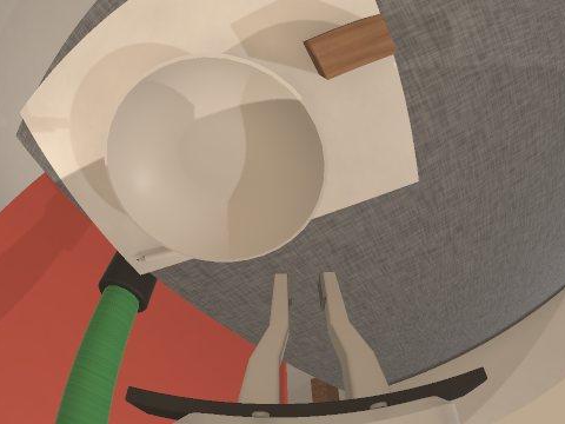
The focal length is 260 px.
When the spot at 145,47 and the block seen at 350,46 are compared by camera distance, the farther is the spot at 145,47.
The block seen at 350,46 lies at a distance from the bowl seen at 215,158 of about 6.2 inches.
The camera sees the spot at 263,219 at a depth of 10.5 inches.
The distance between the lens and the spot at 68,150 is 9.1 inches.
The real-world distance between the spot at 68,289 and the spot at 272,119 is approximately 22.7 inches.
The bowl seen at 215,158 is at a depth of 9.7 inches.
